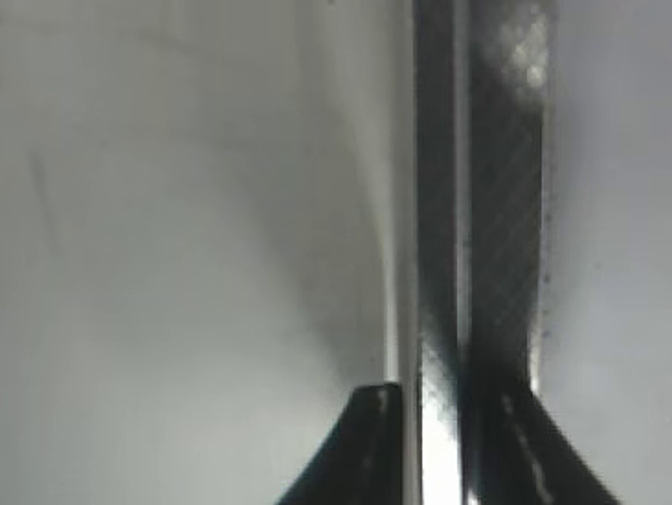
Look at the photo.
Question: Checking: how far is the grey frame strip seen at (487, 79) from my camera right now, in centimeters?
Answer: Its depth is about 9.6 cm.

Question: Of the spot at (417, 403) and the spot at (320, 494), which has the smaller depth?
Answer: The spot at (320, 494), it seems.

Question: What is the distance between the spot at (380, 482) and the spot at (417, 403), measured point to point, in centimeters?
Answer: Approximately 1.8 cm.

Question: Tell me how far into the scene the spot at (281, 111) sits, measured from the camera. In centimeters, please.
Answer: 9.8 cm from the camera.

